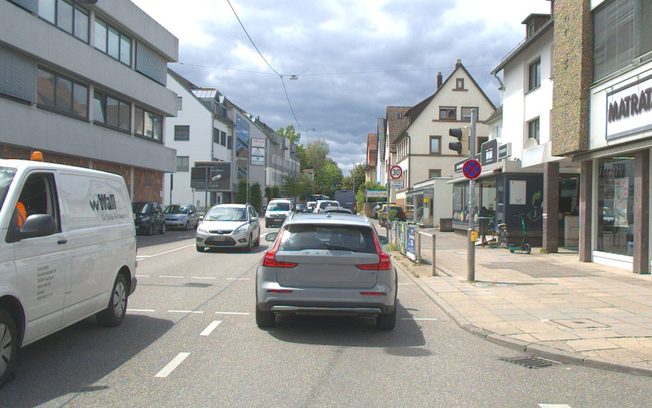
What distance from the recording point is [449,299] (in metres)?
10.9

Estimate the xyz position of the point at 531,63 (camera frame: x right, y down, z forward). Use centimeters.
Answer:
(1020, -665, 3132)

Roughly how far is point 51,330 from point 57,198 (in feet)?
5.06

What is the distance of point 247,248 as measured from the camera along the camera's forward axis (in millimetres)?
21542

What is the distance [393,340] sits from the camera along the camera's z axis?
777cm

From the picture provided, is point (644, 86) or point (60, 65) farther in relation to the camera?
point (60, 65)

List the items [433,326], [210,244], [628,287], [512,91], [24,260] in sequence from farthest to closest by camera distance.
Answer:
[512,91] > [210,244] > [628,287] > [433,326] > [24,260]

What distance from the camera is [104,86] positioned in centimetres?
3302

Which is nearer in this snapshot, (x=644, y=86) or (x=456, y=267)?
(x=644, y=86)

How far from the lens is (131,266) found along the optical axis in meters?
8.53

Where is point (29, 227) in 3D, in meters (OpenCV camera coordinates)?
(-2.67, 0.20, 5.84)

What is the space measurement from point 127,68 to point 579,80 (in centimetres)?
2618

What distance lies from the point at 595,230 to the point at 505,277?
207 inches

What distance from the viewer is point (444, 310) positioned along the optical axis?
1010 cm

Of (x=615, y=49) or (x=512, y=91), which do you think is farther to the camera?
(x=512, y=91)

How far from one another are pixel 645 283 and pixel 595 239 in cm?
533

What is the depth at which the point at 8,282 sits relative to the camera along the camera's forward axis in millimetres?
5407

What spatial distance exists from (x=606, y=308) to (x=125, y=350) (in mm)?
7028

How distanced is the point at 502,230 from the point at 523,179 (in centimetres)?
217

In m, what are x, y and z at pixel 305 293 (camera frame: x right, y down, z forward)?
(-0.24, 0.99, 7.44)

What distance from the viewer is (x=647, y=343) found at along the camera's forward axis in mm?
6958

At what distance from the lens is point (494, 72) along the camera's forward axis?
115 ft

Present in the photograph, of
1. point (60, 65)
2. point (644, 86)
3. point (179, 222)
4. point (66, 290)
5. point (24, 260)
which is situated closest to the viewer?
point (24, 260)
